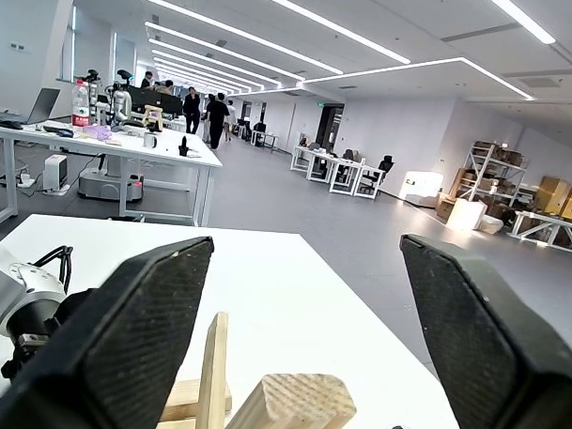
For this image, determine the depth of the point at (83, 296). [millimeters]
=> approximately 282 mm
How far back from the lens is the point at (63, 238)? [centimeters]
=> approximately 64.9 cm
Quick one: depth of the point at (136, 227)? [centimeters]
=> approximately 78.0 cm
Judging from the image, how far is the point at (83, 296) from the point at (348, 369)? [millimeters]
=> approximately 372 mm
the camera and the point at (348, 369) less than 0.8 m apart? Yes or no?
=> yes
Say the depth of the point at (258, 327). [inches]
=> approximately 19.4 in
